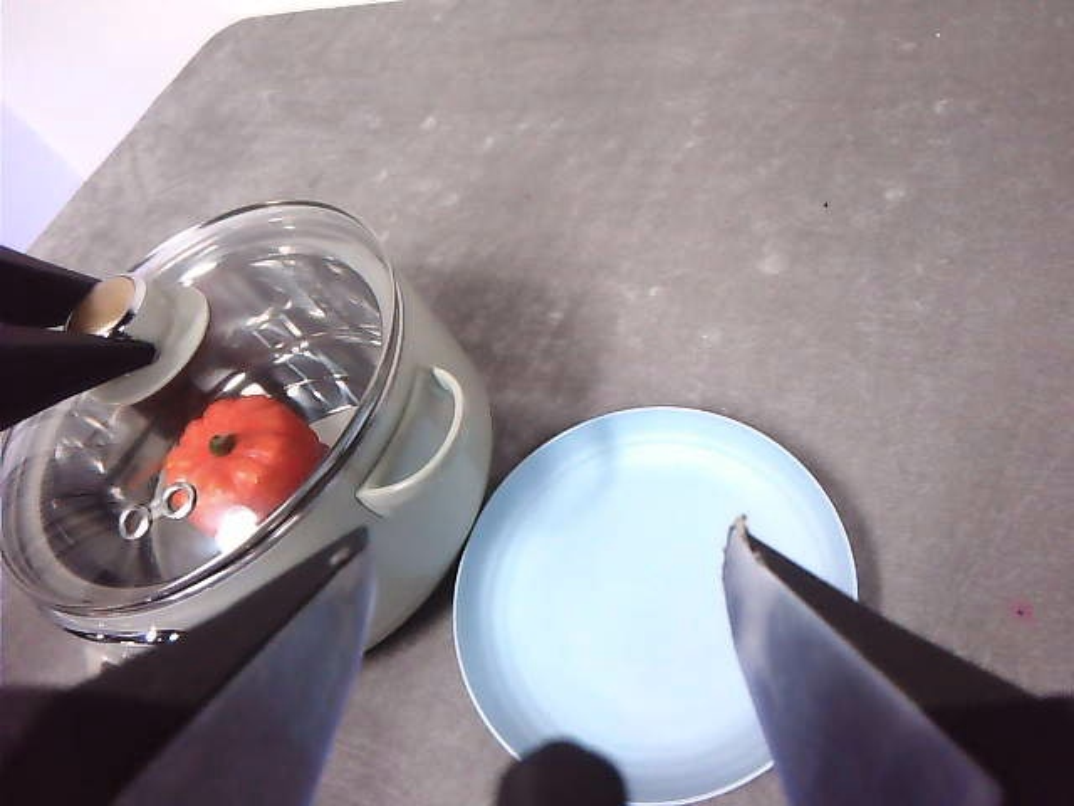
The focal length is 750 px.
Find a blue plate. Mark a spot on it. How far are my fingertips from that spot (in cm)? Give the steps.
Where the fingertips would meet: pixel (549, 546), depth ≈ 13.4 cm
Blue plate: pixel (655, 578), depth ≈ 39.5 cm
Forward = object depth - fingertip depth = 39.5 - 13.4 = 26.1 cm
Right of the fingertips ≈ 5.5 cm
Down from the fingertips ≈ 6.7 cm
Distance = sqrt(forward^2 + right^2 + down^2) = sqrt(26.1^2 + 5.5^2 + 6.7^2) = 27.5 cm
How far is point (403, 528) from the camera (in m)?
0.366
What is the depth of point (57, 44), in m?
1.154
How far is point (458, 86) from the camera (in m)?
0.713
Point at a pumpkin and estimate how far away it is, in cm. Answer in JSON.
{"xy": [242, 455], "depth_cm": 39.6}
